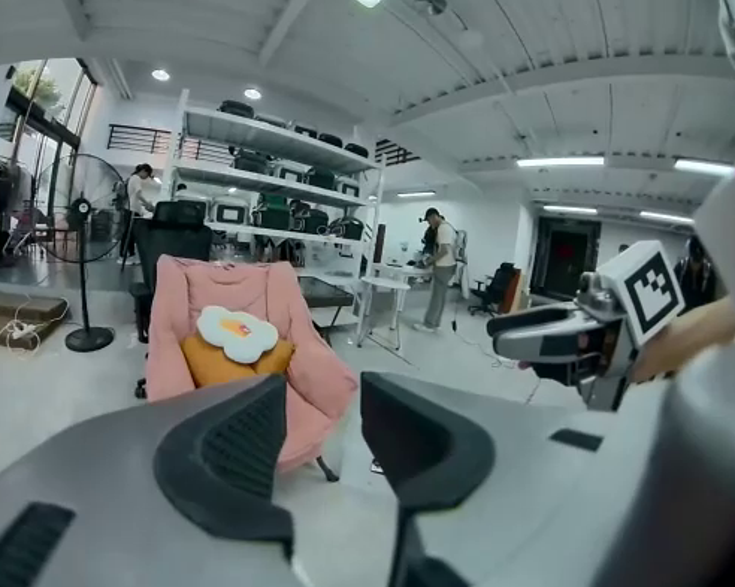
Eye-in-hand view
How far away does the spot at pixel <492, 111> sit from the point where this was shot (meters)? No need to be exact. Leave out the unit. 2.25
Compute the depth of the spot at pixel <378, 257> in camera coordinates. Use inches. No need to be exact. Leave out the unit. 244
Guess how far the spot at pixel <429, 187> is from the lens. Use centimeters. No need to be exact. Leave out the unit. 565
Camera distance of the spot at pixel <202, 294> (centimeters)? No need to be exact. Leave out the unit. 81
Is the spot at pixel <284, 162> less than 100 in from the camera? Yes.
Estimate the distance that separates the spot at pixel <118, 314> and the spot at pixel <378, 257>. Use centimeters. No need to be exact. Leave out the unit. 565
